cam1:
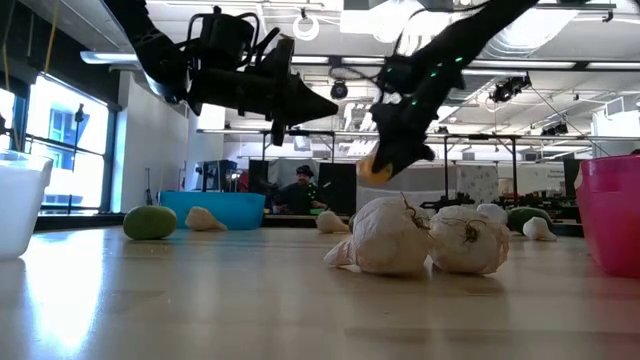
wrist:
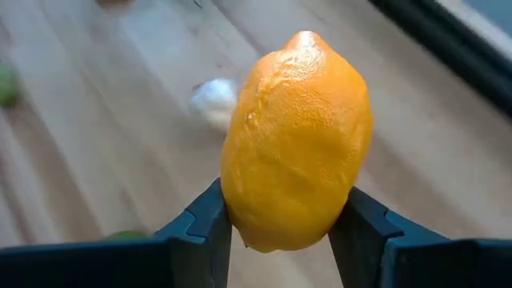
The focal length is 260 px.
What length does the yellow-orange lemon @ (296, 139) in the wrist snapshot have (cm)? 7.1 cm.
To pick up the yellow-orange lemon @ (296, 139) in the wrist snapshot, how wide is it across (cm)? 4.2 cm.
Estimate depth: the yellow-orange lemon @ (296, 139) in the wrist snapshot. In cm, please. 7.3 cm.
